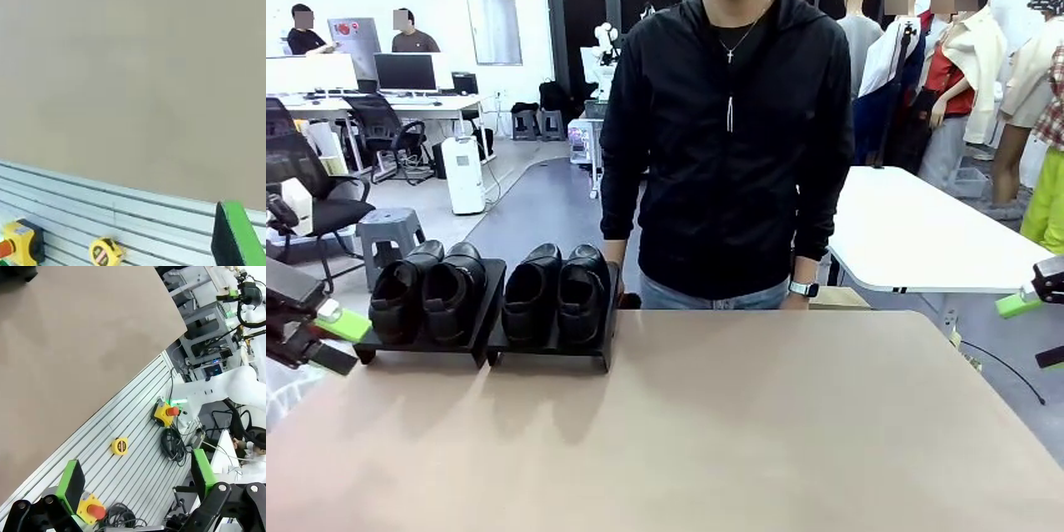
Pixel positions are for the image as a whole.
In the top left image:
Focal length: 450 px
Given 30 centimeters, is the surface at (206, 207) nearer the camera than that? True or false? False
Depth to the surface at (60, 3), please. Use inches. It's 21.6 inches away.
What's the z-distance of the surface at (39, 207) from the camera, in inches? Around 36.1 inches.
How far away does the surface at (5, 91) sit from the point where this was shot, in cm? Estimated at 67.1 centimeters.
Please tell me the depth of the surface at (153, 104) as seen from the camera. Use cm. Close to 48.2 centimeters.
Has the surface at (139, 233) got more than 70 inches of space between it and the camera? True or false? False
